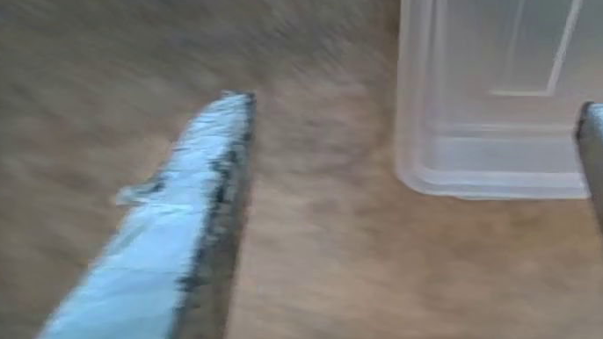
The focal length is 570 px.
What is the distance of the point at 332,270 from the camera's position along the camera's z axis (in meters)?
0.366

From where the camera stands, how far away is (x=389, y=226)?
12.74 inches

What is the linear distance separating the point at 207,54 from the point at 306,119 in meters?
0.054

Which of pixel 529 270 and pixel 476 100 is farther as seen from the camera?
pixel 529 270

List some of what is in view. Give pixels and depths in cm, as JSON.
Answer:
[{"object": "box", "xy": [599, 12], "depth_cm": 19.2}]

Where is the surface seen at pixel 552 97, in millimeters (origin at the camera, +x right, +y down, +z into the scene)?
(98, -28, 210)

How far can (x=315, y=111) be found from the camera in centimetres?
26.5

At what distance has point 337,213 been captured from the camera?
320mm

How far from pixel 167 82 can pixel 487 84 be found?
141mm

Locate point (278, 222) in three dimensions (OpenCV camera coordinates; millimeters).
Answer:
(-12, 31, 332)

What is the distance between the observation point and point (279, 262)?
365 millimetres

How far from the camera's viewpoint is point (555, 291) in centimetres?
35.8

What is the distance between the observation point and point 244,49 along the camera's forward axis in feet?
0.800

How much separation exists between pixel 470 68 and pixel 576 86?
42 millimetres

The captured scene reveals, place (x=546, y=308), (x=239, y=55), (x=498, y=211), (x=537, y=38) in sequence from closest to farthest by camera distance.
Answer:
(x=537, y=38)
(x=239, y=55)
(x=498, y=211)
(x=546, y=308)

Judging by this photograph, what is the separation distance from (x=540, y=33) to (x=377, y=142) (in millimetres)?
97

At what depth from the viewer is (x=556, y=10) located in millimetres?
193

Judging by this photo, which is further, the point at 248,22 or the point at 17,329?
the point at 17,329
